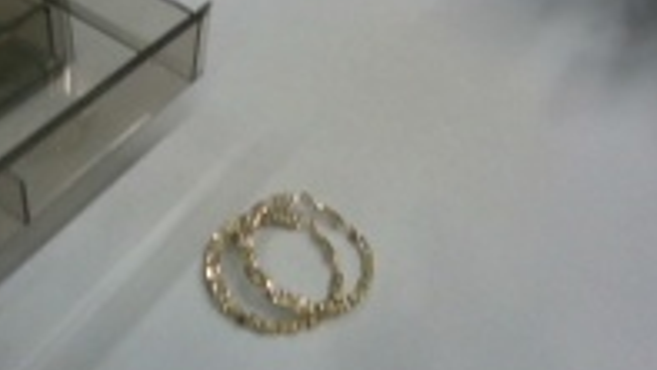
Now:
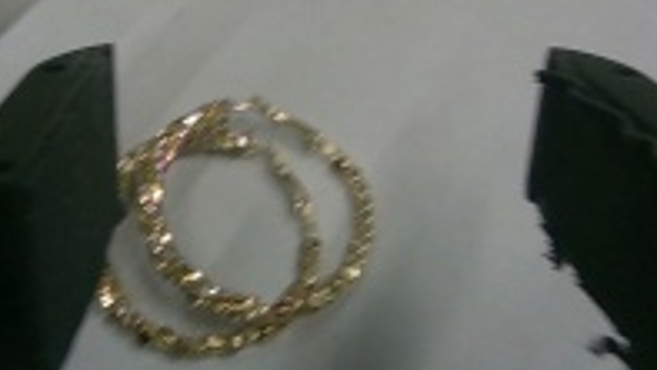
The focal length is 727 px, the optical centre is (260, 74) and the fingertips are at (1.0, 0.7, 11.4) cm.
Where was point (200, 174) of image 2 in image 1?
[271, 236]
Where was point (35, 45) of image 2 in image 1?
[168, 160]
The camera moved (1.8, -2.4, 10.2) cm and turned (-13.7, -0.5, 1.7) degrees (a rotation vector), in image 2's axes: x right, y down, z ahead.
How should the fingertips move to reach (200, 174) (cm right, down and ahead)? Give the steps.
In image 1: (271, 236)
Lens distortion: small
With the camera's turn undone = (271, 236) rotated by (13.7, 0.5, -1.7) degrees = (279, 59)
Shift in y = 59 - 174 = -115 px
Pixels from centre = 59 - 74 = -15 px
Depth = (focal length * move down - pixels from centre * move ahead) / shift = (727 * (-2.4) - (-15) * 10.2) / (-115) = (-1744.8 - (-153)) / (-115) = -1591.8 / (-115) = 13.8 cm
Right of the camera = (x - centre x) * depth / focal length = (200 - 260) * 13.8 / 727 = -1.1 cm
Down from the camera = (y - centre y) * depth / focal length = (174 - 74) * 13.8 / 727 = 1.9 cm
From the fingertips = (right, down, depth) - fingertips = (-1.1, 1.9, 13.8) - (1.0, 0.7, 11.4) = (-2.1, 1.2, 2.4) cm
Between the fingers? no
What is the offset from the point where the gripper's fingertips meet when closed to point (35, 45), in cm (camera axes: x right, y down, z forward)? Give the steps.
In image 1: (168, 160)
Lens distortion: small
With the camera's turn undone = (168, 160) rotated by (13.7, 0.5, -1.7) degrees = (174, -12)
Shift in x = 174 - 35 = 139 px
Pixels from centre = 174 - 260 = -86 px
Depth = (focal length * move right - pixels from centre * move ahead) / shift = (727 * 1.8 - (-86) * 10.2) / 139 = (1308.6 - (-877.2)) / 139 = 2185.8 / 139 = 15.7 cm
Right of the camera = (x - centre x) * depth / focal length = (35 - 260) * 15.7 / 727 = -4.9 cm
Down from the camera = (y - centre y) * depth / focal length = (45 - 74) * 15.7 / 727 = -0.6 cm
From the fingertips = (right, down, depth) - fingertips = (-4.9, -0.6, 15.7) - (1.0, 0.7, 11.4) = (-5.9, -1.3, 4.3) cm
Between the fingers? no
